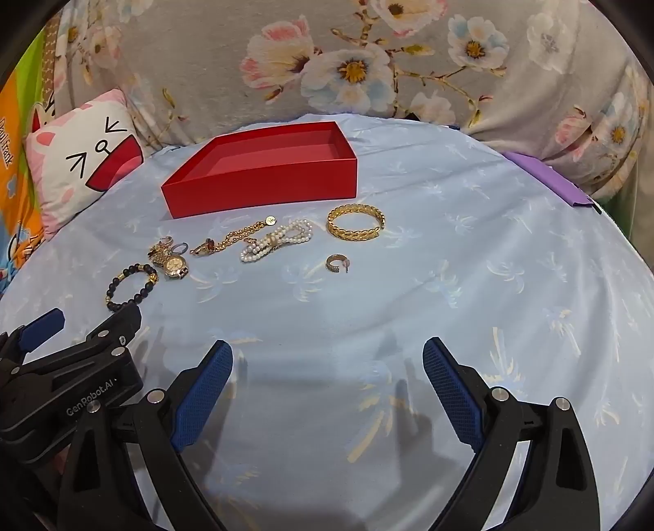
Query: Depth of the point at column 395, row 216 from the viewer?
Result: Roughly 0.259m.
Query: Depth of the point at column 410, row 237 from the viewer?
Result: Roughly 0.231m.
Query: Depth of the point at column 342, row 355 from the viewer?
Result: Roughly 0.147m.
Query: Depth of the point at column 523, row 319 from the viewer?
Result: Roughly 0.154m.
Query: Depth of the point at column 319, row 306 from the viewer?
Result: Roughly 0.175m.
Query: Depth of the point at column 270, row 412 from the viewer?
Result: Roughly 0.121m.
